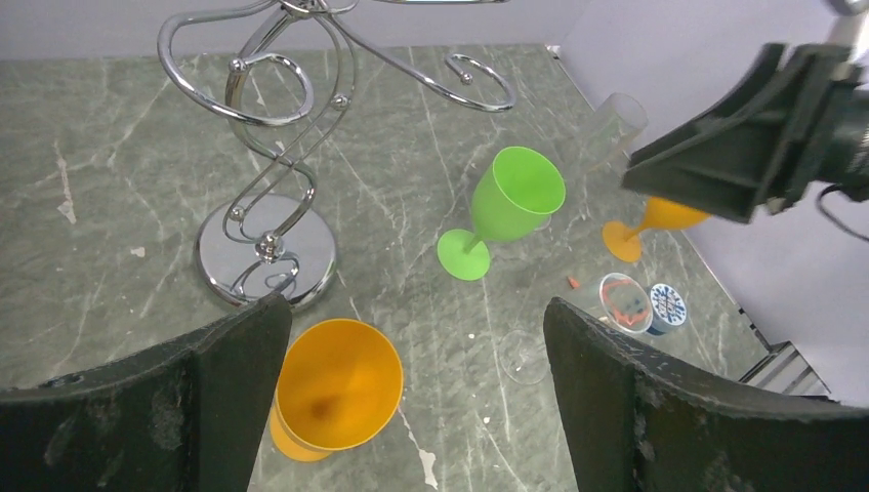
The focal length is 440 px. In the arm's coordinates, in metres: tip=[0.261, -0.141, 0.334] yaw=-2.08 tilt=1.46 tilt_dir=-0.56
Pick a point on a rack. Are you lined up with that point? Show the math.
Rack: pixel (266, 248)
Spot straight below the gripper: (301, 441)
Offset right in the image ≈ -0.067 m
Offset up in the image ≈ 0.175 m
Image right, in the arm's axes = (cos(yaw), sin(yaw)) = (cos(-2.08), sin(-2.08)) = (-0.487, -0.873)
Image up, in the arm's axes = (-sin(yaw), cos(yaw)) = (0.873, -0.487)
Move = offset right · image right + offset up · image up = -0.067 · (-0.487, -0.873) + 0.175 · (0.873, -0.487) = (0.185, -0.027) m
New position = tip + move = (0.261, -0.141) + (0.185, -0.027) = (0.446, -0.168) m
Length of the move = √(0.185² + (-0.027)²) = 0.187 m
Lined up (within 0.02 m)? 0.187 ≥ 0.02, so no
